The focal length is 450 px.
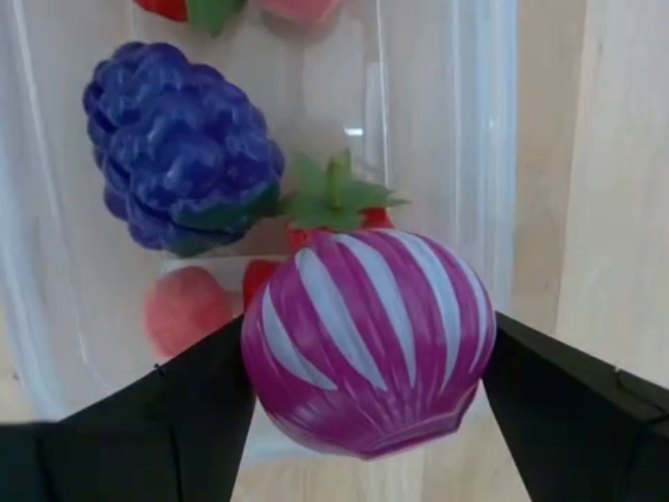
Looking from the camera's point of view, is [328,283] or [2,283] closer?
[328,283]

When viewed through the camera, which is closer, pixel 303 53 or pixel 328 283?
pixel 328 283

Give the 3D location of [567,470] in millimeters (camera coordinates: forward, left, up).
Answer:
(72, -37, -35)

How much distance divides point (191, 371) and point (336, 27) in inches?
4.82

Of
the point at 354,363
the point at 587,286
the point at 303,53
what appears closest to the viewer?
the point at 354,363

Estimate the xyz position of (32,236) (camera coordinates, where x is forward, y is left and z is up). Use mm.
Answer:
(157, 107, 5)

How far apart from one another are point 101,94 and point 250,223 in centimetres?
5.1

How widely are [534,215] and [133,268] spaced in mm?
146

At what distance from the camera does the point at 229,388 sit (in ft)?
0.261

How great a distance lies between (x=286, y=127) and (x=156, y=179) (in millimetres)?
59

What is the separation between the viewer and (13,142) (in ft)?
0.493

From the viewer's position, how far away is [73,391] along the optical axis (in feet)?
0.552

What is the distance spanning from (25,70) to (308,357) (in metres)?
0.144

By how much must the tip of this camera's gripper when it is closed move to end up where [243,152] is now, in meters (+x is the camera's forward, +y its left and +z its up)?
(0.005, 0.031, 0.044)

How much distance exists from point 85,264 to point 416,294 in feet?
0.433

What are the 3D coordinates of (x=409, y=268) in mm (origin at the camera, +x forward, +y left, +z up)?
(80, -13, -3)

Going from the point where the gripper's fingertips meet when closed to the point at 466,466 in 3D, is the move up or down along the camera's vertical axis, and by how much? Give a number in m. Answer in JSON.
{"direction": "down", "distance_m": 0.068}

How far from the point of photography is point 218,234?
0.389ft

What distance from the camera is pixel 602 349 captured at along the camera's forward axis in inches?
6.88

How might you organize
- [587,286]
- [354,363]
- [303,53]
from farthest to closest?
1. [587,286]
2. [303,53]
3. [354,363]

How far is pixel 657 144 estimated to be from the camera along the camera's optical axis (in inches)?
6.32

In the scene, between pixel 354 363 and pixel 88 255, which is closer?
pixel 354 363

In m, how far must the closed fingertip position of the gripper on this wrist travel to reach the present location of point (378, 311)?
0.035

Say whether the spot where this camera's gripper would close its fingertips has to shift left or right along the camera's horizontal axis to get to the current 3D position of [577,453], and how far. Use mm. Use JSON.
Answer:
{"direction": "right", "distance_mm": 30}

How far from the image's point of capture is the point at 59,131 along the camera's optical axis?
150mm

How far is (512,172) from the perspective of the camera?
160 millimetres

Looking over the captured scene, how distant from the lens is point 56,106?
0.488ft
